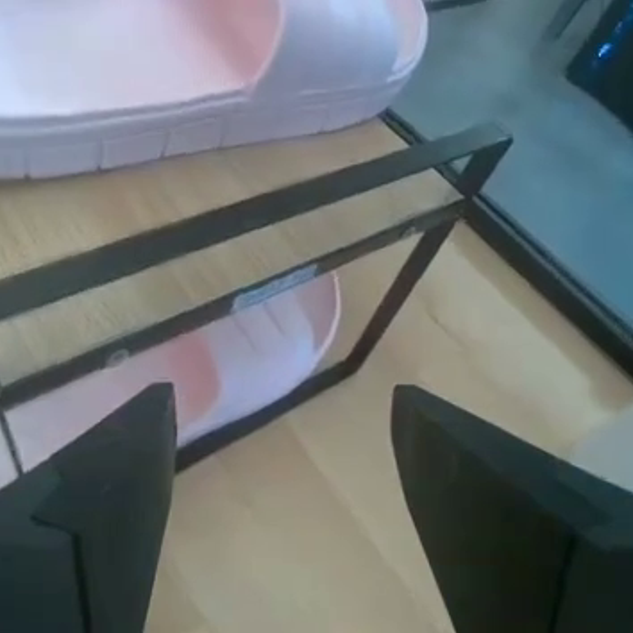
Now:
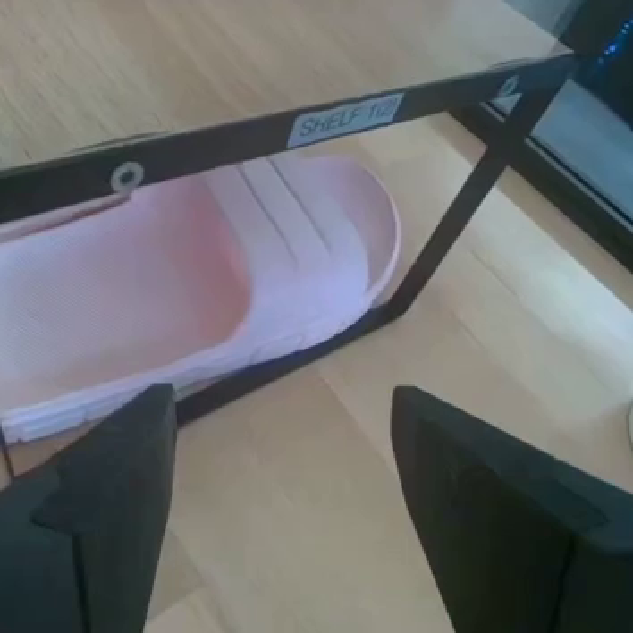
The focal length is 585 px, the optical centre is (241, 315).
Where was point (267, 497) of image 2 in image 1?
[244, 536]
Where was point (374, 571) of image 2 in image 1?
[329, 594]
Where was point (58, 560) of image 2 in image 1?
on the gripper
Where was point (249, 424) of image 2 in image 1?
[230, 475]
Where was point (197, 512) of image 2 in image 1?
[188, 549]
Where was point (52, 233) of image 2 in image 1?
hidden
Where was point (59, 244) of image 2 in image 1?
hidden
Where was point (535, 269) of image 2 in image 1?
[483, 322]
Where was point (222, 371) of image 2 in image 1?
[207, 432]
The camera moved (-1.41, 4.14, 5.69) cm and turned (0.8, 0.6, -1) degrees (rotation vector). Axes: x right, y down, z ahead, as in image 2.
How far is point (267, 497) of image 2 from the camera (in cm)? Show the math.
Same point in image 1: (244, 536)
Lens distortion: small
Without the rotation = (244, 536) rotated by (-0.8, -0.6, 1) degrees = (234, 545)
Parallax in y = 545 - 497 = 48 px
Pixels from centre = 545 - 315 = 230 px
Depth = (focal length · move down - pixels from centre · move ahead) / parallax = (585 · 4.14 - 230 · 5.69) / 48 = (2421.9 - 1308.7) / 48 = 1113.2 / 48 = 23.2 cm
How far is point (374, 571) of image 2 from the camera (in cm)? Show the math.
Same point in image 1: (329, 594)
Lens distortion: small
Without the rotation = (329, 594) rotated by (-0.8, -0.6, 1) degrees = (318, 605)
Parallax in x = 318 - 374 = -56 px
Pixels from centre = 318 - 241 = 77 px
Depth = (focal length · move right - pixels from centre · move ahead) / parallax = (585 · (-1.41) - 77 · 5.69) / (-56) = (-824.85 - 438.13) / (-56) = -1262.98 / (-56) = 22.6 cm
